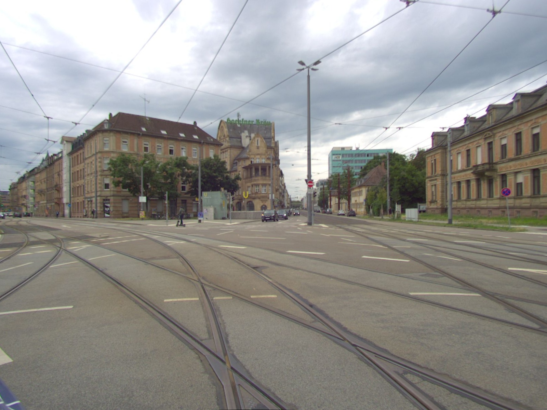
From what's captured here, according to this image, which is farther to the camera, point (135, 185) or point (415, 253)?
point (135, 185)

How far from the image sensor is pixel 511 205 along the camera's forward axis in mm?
38842

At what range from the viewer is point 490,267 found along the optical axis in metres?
8.73

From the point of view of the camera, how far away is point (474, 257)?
1048 cm

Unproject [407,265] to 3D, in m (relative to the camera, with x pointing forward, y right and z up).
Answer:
(9.09, 3.46, -1.53)

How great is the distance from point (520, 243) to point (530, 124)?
28.0m

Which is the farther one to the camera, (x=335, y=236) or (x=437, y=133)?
(x=437, y=133)

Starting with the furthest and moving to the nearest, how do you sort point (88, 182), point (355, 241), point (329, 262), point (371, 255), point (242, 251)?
point (88, 182)
point (355, 241)
point (242, 251)
point (371, 255)
point (329, 262)

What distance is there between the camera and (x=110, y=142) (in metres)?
58.9

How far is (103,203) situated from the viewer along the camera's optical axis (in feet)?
193

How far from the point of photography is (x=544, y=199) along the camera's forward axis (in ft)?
112

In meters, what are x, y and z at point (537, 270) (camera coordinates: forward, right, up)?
(8.27, 6.12, -1.47)

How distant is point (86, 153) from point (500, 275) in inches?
2850

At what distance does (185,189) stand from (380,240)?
57.1 m

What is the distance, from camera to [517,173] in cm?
3833

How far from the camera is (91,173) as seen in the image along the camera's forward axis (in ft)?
205

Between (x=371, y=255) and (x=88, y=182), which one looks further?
(x=88, y=182)

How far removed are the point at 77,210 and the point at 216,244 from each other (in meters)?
68.2

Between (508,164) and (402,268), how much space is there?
3864cm

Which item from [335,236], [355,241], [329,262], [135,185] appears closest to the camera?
[329,262]

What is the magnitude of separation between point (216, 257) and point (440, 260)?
671 cm

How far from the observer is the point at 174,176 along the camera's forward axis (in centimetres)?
6701

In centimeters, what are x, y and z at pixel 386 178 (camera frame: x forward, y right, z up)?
(7525, 2423, 562)
